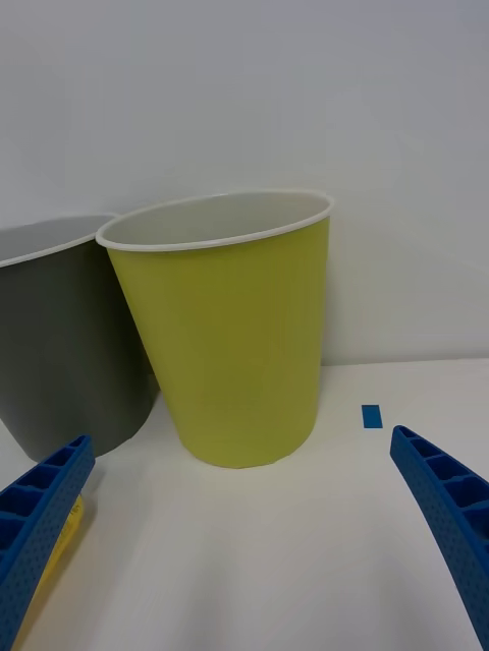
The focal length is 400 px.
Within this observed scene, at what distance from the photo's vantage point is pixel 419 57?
0.35 meters

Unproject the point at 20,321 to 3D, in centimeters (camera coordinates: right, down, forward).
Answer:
(-18.8, -0.4, 33.6)

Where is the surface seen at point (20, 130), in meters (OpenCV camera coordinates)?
(-0.236, -0.209, 0.420)

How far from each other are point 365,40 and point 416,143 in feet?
0.34

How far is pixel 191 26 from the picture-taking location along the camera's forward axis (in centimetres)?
36.3

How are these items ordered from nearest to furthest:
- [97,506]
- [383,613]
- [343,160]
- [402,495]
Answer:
1. [383,613]
2. [402,495]
3. [97,506]
4. [343,160]

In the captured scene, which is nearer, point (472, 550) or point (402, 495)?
point (472, 550)

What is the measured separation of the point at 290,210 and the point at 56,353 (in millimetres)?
254

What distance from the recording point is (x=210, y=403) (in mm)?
346

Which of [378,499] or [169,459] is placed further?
[169,459]

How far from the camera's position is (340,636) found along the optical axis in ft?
0.83

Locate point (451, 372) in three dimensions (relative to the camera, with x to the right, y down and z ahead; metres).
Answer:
(0.248, 0.055, 0.472)

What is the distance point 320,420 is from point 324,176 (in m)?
0.26

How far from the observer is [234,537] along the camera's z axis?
0.32 meters

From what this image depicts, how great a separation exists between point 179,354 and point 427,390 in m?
0.29

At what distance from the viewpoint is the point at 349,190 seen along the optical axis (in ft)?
1.36

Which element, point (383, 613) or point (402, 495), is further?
point (402, 495)

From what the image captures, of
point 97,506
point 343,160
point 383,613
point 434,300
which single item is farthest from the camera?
point 434,300

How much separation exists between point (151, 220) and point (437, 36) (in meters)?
0.30

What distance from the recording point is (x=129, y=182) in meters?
0.43

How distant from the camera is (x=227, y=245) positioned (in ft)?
0.86

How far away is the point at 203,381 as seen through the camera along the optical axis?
33.4cm

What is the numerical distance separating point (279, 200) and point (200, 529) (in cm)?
30.5
